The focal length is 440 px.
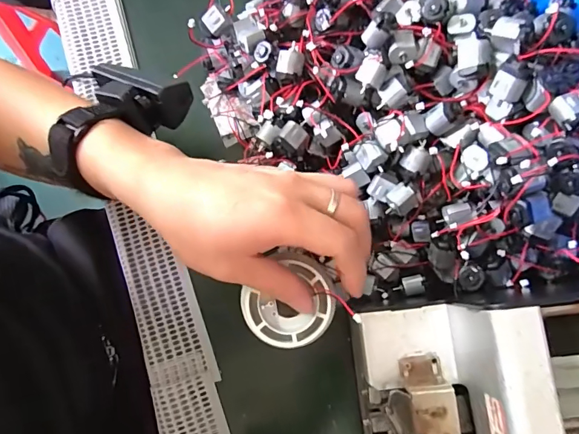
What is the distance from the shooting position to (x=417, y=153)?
313mm

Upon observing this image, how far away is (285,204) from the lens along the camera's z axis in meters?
0.236

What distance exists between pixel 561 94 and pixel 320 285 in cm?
19.1

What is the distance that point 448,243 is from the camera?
32.0 cm

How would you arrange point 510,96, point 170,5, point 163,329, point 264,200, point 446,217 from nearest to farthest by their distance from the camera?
1. point 264,200
2. point 510,96
3. point 446,217
4. point 163,329
5. point 170,5

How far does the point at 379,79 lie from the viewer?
1.021 ft

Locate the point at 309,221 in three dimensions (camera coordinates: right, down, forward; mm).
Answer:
(11, 3, 238)

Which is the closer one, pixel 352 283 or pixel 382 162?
pixel 352 283

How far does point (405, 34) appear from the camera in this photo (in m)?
0.316

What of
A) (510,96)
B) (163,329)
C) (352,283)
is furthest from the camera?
(163,329)

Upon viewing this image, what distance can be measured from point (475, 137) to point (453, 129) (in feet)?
0.052

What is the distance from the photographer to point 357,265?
25.1 centimetres

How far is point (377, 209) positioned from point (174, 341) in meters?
0.196

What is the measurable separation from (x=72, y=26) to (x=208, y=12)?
6.81 inches

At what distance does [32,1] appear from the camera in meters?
0.676

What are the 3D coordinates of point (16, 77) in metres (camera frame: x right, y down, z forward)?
(-0.203, -0.104, 0.316)

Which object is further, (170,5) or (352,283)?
(170,5)

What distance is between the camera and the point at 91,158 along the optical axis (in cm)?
26.5

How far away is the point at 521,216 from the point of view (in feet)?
0.929

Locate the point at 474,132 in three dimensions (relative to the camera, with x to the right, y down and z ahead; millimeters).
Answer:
(129, -59, 311)

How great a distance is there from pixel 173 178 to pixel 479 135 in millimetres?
212

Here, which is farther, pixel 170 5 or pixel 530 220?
pixel 170 5

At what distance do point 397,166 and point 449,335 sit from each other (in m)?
0.121
